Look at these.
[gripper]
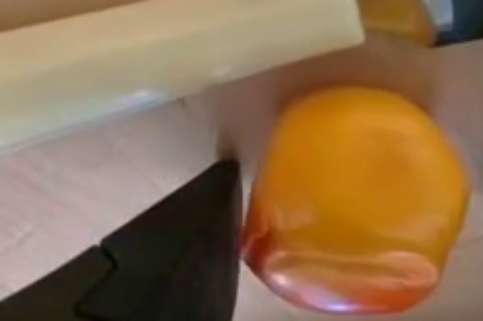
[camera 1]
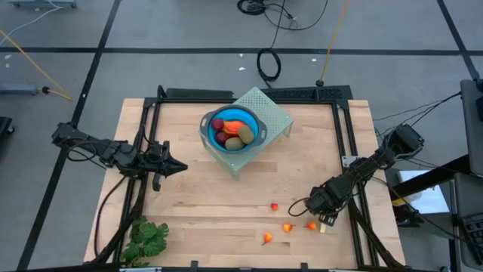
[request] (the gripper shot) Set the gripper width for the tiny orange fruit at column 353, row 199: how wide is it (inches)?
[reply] about 1.1 inches
